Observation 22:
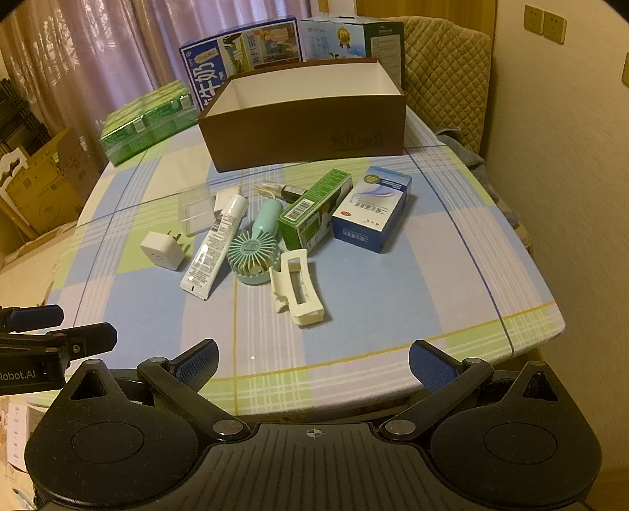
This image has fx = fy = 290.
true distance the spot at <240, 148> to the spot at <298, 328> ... 332mm
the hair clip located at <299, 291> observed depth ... 320mm
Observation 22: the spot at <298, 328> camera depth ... 311mm
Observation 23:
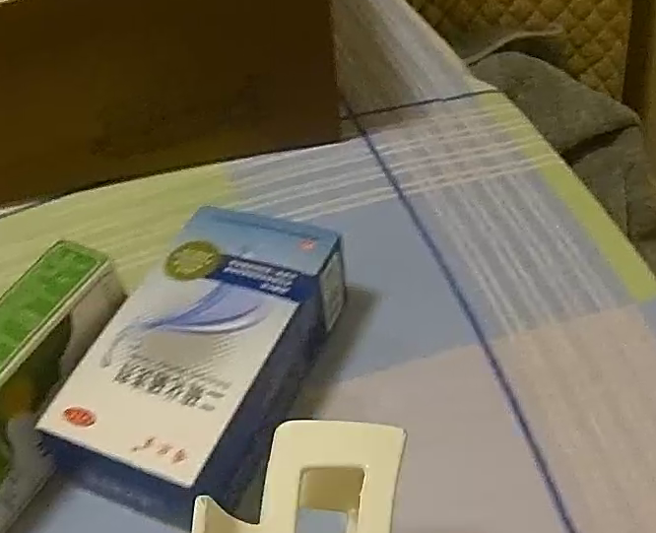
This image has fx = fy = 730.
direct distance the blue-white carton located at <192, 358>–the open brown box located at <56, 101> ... 179mm
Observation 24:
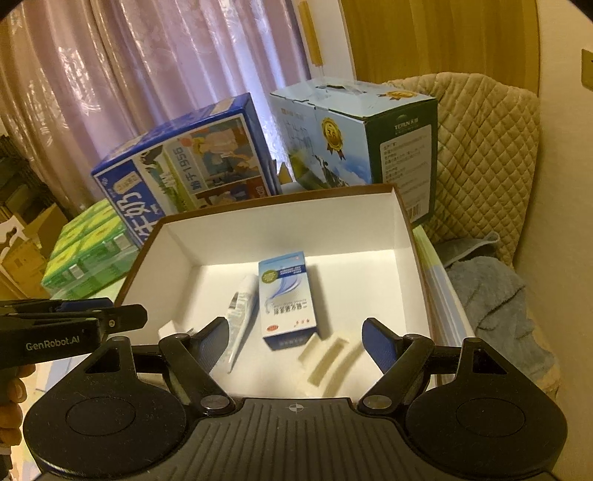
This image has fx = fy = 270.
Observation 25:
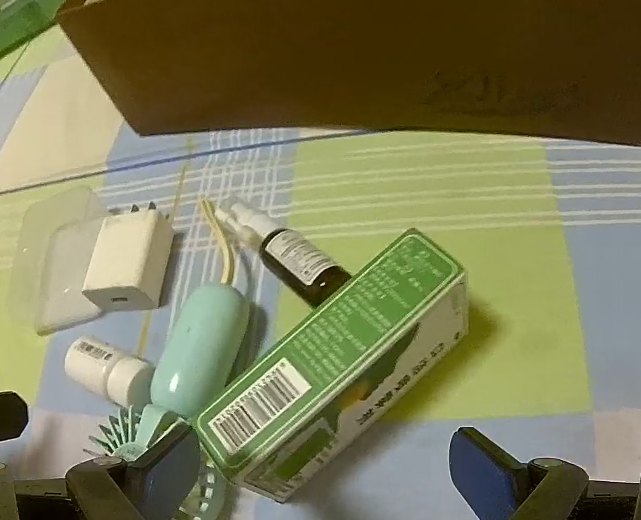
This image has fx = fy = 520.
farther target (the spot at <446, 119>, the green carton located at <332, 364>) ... The spot at <446, 119>
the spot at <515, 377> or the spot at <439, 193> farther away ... The spot at <439, 193>
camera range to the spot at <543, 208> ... 259mm
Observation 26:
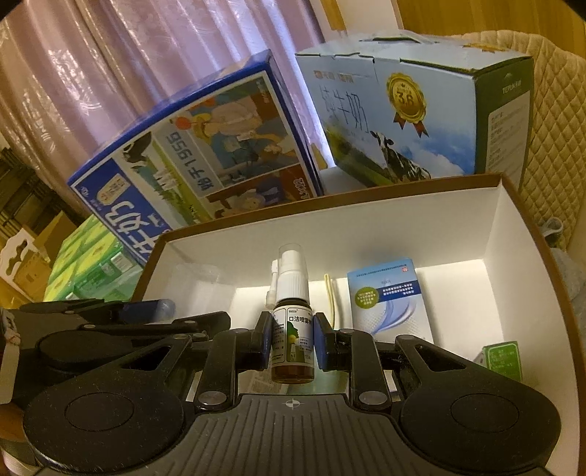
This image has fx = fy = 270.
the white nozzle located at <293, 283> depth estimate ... 148mm
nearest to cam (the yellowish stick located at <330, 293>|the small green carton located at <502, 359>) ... The small green carton
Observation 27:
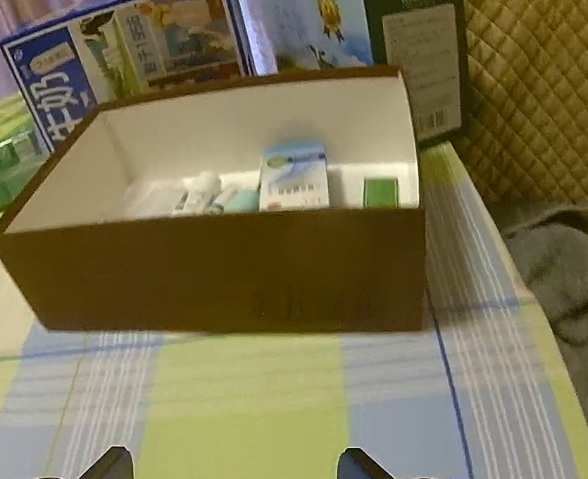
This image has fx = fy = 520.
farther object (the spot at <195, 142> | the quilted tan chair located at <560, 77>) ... The quilted tan chair located at <560, 77>
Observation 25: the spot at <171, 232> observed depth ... 300mm
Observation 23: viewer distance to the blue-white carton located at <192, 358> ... 244mm
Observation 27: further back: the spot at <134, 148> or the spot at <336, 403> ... The spot at <134, 148>
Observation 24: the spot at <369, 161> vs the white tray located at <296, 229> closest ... The spot at <369, 161>
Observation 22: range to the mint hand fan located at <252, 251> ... 336mm
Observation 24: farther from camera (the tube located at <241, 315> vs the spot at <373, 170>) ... The tube located at <241, 315>
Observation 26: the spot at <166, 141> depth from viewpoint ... 230mm
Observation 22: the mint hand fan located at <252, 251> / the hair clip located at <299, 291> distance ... 73mm
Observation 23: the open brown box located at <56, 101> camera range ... 347mm
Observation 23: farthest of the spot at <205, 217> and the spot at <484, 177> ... The spot at <484, 177>
